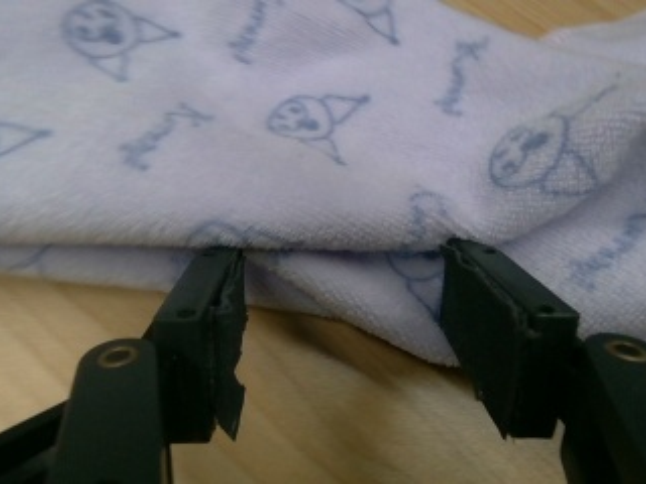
- distance from camera to pixel (360, 222) in centimeters?
- Maybe 9.6 cm.
- ok so pixel (301, 269) and pixel (445, 394), which one is further away from the camera in this shot
- Pixel (445, 394).
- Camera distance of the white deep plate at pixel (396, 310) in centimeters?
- I can't answer that: there isn't a white deep plate in the photo.
- What is the distance between the camera and the towel at pixel (336, 122) in centimeters?
- Roughly 12.1 cm.
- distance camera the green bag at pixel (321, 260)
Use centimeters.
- I don't see the green bag anywhere in the frame.
